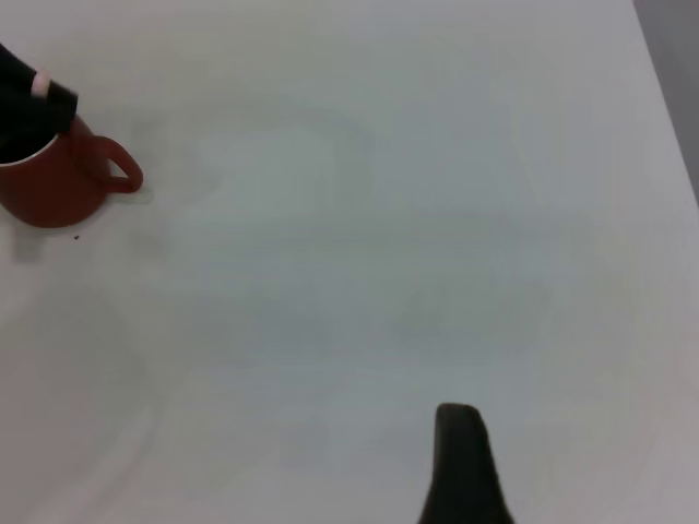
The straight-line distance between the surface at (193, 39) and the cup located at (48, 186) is 9.3 inches.
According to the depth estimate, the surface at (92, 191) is 22.2 inches from the camera.
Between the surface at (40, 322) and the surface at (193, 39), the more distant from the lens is the surface at (193, 39).
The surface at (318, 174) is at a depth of 23.1 inches.
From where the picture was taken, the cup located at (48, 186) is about 20.6 inches away.
